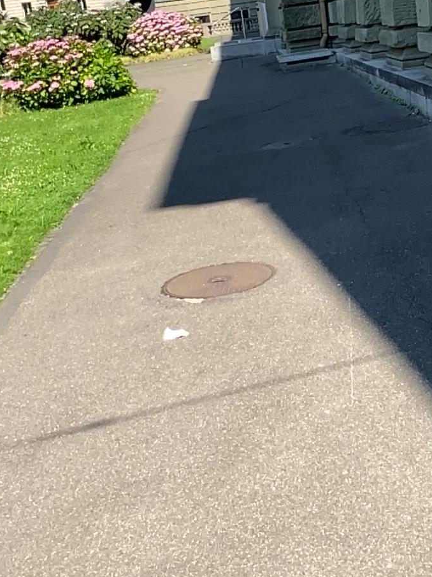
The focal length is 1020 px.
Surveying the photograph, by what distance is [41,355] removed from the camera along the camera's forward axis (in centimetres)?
490

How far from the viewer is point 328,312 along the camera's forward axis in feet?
15.8

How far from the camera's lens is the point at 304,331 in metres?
4.61

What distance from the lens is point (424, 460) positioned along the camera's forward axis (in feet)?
10.7

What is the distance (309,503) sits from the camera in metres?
3.12

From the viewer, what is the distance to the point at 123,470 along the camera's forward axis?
3584mm

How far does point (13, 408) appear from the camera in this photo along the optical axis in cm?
433

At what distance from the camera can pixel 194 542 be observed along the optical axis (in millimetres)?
3030

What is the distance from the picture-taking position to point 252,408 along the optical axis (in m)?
3.92
